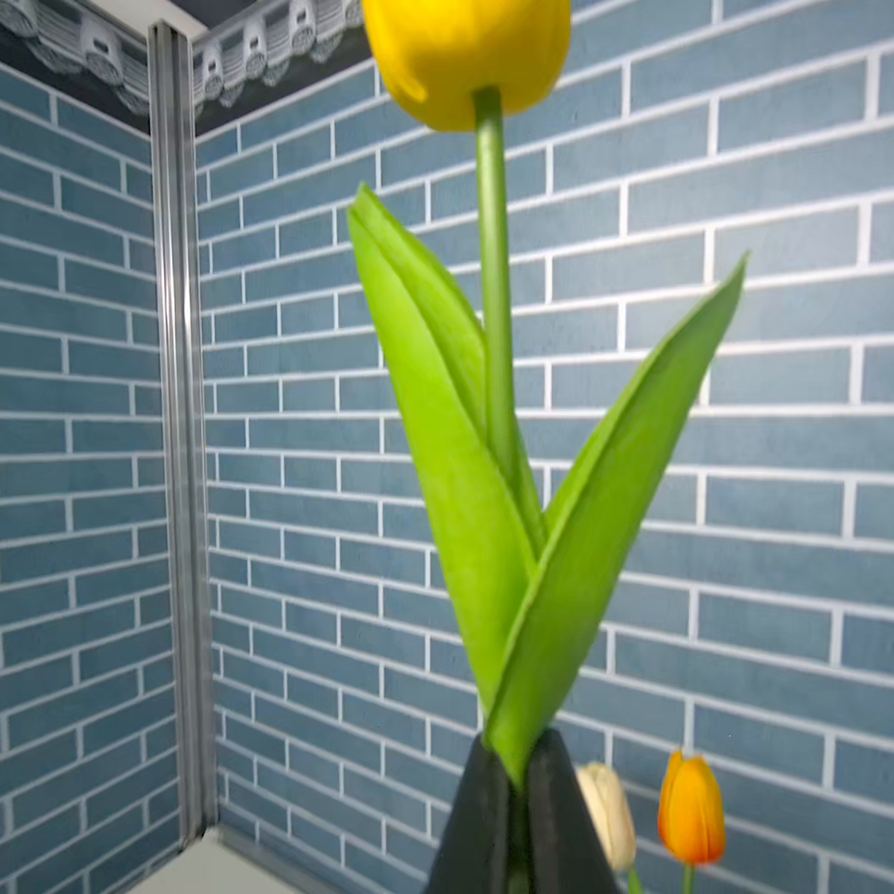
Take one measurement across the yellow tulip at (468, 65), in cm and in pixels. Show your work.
Physical size ≈ 2.9 cm
Edge pixels: (378, 65), (562, 65)
Apparent size = 562 - 378 = 184 px
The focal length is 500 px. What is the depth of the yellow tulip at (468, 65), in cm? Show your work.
Distance from the camera = focal length * physical size / apparent size = 500 * 2.9 / 184 = 7.9 cm
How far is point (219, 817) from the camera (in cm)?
68.6
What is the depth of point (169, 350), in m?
0.626
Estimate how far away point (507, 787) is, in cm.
7.9
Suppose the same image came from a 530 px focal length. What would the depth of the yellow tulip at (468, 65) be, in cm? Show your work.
Distance from the camera = focal length * physical size / apparent size = 530 * 2.9 / 184 = 8.4 cm
